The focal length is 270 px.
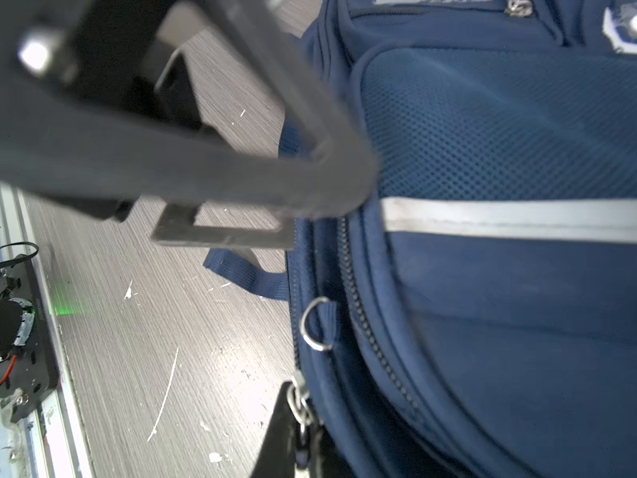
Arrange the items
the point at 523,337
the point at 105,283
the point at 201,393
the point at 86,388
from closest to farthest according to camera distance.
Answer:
1. the point at 523,337
2. the point at 201,393
3. the point at 86,388
4. the point at 105,283

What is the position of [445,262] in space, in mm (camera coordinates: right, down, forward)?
(32, 6, 70)

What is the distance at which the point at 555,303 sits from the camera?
0.067 metres

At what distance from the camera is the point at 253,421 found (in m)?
0.225

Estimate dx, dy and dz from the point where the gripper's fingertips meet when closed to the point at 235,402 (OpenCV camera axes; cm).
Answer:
(-6.7, 8.5, 14.0)

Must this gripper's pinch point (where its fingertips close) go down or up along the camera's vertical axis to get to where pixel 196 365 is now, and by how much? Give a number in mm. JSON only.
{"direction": "down", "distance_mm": 63}

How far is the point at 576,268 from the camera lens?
2.65 inches

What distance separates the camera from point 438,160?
0.079 m

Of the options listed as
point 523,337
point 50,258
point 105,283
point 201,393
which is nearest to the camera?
point 523,337

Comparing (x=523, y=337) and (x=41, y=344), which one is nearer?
(x=523, y=337)

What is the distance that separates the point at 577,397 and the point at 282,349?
20.5cm

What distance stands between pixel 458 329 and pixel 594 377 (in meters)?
0.029

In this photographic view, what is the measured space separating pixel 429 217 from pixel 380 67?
65 mm

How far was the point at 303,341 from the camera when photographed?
78 millimetres

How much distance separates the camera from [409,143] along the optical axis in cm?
8.3

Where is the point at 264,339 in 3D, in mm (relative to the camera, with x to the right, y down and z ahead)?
(-50, 87, 244)

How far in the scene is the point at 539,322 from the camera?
0.220 feet

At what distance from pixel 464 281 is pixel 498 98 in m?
0.061

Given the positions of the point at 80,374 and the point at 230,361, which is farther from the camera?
the point at 80,374

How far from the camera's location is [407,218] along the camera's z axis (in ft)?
0.242

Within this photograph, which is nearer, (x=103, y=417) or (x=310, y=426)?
(x=310, y=426)

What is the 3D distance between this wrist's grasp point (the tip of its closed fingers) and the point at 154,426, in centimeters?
24.3

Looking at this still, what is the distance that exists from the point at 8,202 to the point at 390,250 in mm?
638

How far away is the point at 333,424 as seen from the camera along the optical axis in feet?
0.226

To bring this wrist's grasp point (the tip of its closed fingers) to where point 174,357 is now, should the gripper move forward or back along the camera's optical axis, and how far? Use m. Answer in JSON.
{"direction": "forward", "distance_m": 0.167}

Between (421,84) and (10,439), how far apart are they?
0.494 metres

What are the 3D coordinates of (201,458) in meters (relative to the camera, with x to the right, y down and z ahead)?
(-0.102, 0.179, 0.227)
